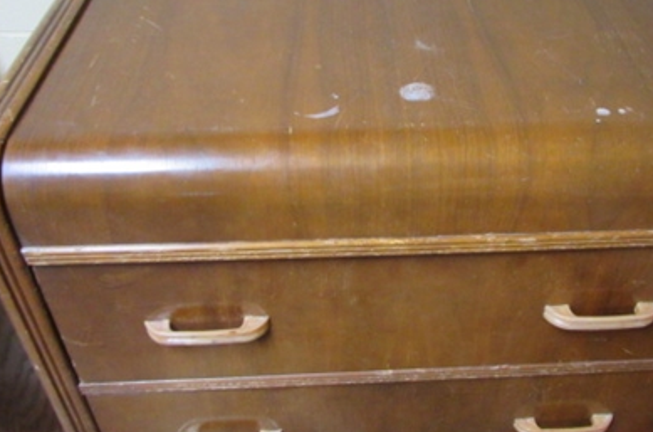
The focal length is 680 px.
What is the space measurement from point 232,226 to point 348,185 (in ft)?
0.35

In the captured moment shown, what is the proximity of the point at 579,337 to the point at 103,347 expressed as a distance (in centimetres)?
48

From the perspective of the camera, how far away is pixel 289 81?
639 mm

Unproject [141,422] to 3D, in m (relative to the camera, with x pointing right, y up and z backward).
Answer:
(-0.20, -0.22, -0.78)

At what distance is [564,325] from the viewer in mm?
656

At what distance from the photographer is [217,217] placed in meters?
0.58

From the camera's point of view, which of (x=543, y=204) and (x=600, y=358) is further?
(x=600, y=358)

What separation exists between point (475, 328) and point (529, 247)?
0.39ft

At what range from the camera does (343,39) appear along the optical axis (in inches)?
27.7

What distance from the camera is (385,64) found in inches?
26.1

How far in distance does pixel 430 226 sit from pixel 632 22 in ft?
1.19

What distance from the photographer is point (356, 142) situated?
568 mm

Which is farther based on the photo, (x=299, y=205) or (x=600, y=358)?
(x=600, y=358)

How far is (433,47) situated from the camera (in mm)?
688

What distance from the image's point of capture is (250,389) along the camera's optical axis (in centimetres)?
74

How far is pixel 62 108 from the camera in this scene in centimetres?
62

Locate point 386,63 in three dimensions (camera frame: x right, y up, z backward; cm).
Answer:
(6, 15, -67)

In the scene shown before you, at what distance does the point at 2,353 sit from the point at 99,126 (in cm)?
60

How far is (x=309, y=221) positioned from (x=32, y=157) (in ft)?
0.75

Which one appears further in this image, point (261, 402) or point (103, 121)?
point (261, 402)

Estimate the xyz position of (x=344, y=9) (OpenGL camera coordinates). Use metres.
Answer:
(0.02, 0.23, -0.76)
